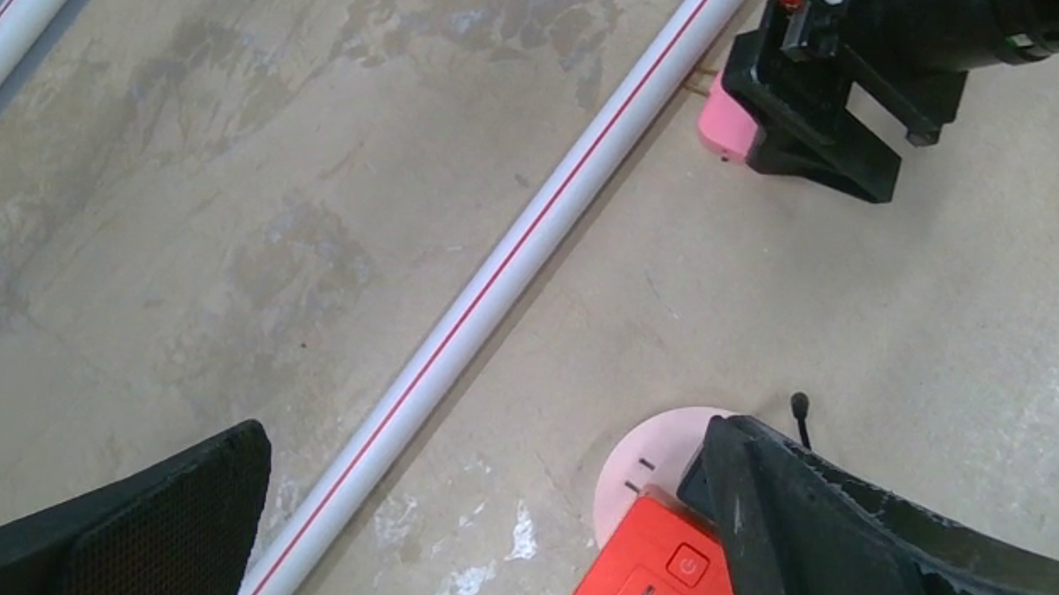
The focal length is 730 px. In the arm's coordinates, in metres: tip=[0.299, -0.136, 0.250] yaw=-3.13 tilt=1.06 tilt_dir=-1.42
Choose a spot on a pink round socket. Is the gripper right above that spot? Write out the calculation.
Pink round socket: pixel (663, 441)
Spot straight below the gripper: (617, 446)
Error right in the picture ~ 0.022 m
Error up in the picture ~ 0.003 m
Picture right, in the arm's axes = (cos(yaw), sin(yaw)) = (cos(-3.13), sin(-3.13)) = (-1.000, -0.012)
Picture up, in the arm's axes = (-sin(yaw), cos(yaw)) = (0.012, -1.000)
Move = error right * picture right + error up * picture up = 0.022 * (-1.000, -0.012) + 0.003 * (0.012, -1.000) = (-0.022, -0.003) m
Goal = tip + move = (0.299, -0.136) + (-0.022, -0.003) = (0.277, -0.139) m
Length of the move = sqrt((-0.022)**2 + (-0.003)**2) = 0.022 m
Lined up (within 0.02 m)? 0.022 >= 0.02, so no
